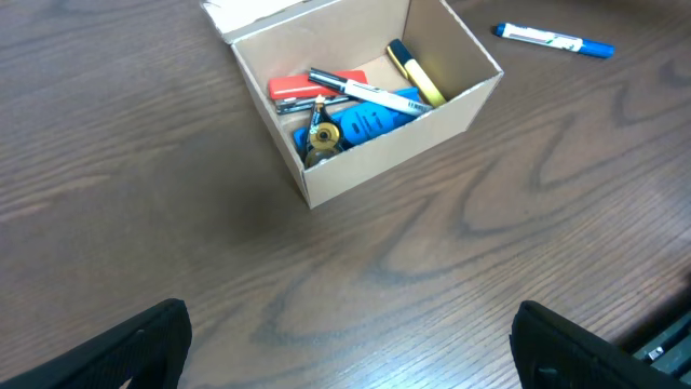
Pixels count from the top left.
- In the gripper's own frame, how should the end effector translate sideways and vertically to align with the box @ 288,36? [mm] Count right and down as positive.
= (-54, -62)
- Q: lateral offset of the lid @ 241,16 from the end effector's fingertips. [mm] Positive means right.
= -126
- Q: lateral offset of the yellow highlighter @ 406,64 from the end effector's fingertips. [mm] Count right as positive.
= 64
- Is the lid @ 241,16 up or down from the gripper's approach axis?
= up
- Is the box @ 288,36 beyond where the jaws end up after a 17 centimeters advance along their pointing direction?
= yes
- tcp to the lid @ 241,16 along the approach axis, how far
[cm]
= 38.8
